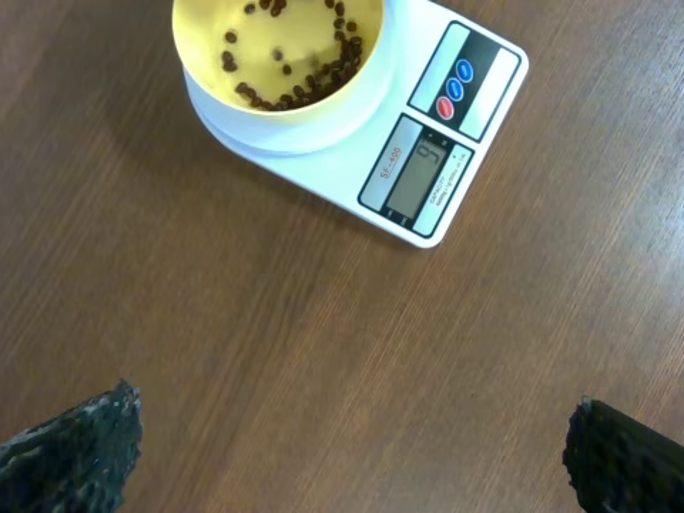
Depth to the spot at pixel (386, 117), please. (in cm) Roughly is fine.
31
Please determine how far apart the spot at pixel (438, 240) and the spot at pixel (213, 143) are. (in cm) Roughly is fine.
18
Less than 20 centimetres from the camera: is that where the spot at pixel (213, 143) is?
no
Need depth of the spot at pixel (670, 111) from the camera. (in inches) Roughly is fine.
12
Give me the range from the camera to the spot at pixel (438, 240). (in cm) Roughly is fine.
30
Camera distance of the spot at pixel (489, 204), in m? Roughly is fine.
0.32
